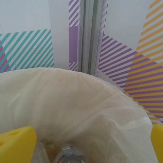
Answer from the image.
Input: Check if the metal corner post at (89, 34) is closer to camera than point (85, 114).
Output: nope
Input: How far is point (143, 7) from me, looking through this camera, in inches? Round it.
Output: 7 inches or so.
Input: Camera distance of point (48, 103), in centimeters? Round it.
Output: I'd estimate 27 centimeters.
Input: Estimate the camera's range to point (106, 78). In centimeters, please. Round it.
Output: Somewhere near 31 centimeters.
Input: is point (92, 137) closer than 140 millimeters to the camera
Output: nope
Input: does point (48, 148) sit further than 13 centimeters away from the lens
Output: yep
